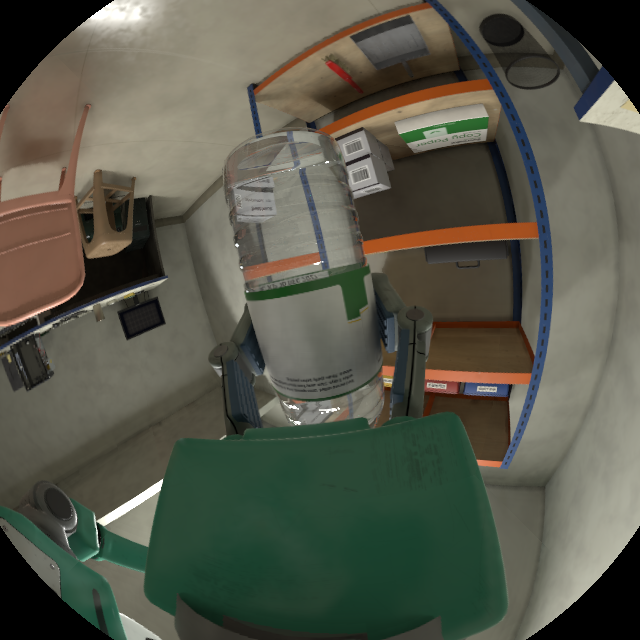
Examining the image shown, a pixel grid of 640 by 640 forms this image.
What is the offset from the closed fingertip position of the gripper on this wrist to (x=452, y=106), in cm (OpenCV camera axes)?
(38.8, -61.7, 25.0)

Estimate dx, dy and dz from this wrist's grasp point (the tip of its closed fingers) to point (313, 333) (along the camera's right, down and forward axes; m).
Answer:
(-0.001, 0.010, -0.043)

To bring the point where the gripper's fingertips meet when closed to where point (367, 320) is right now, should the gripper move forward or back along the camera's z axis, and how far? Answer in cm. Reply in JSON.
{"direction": "back", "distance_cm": 3.4}

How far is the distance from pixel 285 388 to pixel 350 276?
5.5 centimetres

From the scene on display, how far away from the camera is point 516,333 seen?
74.2 centimetres

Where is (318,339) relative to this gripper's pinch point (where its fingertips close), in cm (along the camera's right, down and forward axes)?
(0.1, 1.2, -4.2)

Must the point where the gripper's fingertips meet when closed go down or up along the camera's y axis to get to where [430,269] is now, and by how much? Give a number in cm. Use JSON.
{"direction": "up", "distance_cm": 23.3}

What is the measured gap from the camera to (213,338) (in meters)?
2.573

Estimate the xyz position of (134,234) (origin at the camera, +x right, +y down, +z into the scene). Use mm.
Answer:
(-1461, -673, 1301)

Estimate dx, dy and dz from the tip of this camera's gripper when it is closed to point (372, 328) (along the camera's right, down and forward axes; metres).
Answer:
(0.024, 0.009, -0.030)

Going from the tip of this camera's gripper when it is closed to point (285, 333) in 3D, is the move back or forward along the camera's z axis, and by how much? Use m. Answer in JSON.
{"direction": "back", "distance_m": 0.041}

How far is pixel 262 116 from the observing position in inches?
36.32

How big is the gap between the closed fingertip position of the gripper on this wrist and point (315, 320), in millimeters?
45

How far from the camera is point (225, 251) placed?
186.3cm

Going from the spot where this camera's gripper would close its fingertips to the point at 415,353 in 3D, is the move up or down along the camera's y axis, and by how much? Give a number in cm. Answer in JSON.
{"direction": "down", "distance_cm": 1.7}

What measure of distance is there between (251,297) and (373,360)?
5.9 centimetres

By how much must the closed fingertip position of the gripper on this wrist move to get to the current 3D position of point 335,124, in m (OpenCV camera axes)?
(0.051, -0.620, 0.418)

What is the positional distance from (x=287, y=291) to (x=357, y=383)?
48 mm

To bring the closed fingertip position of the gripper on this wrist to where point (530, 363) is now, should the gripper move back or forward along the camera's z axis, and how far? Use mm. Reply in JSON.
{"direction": "forward", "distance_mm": 412}

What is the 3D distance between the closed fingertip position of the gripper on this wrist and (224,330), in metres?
2.460
